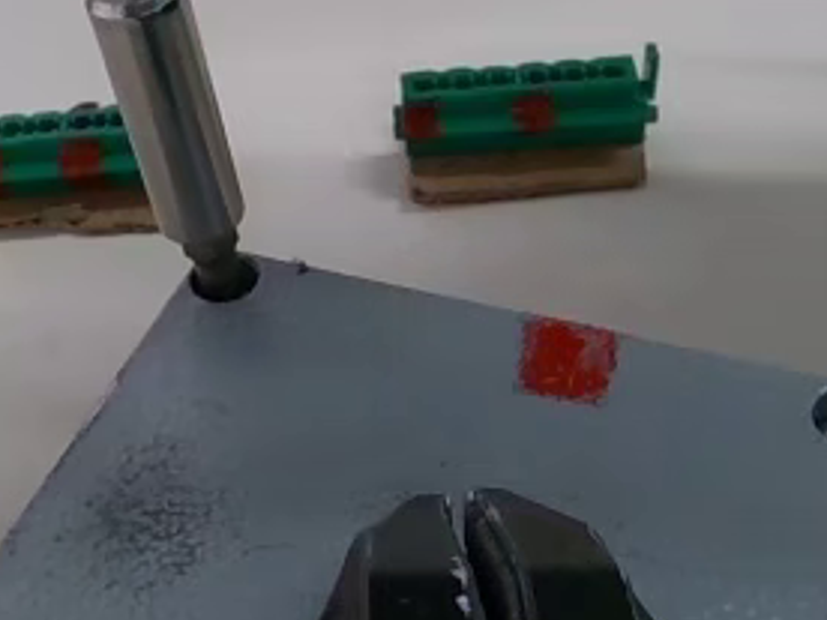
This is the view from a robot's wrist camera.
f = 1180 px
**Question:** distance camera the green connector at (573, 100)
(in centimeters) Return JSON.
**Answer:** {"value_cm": 21.6}

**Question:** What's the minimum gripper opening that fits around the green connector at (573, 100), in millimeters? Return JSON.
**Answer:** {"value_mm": 16}

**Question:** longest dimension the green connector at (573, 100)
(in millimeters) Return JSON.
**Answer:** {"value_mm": 49}

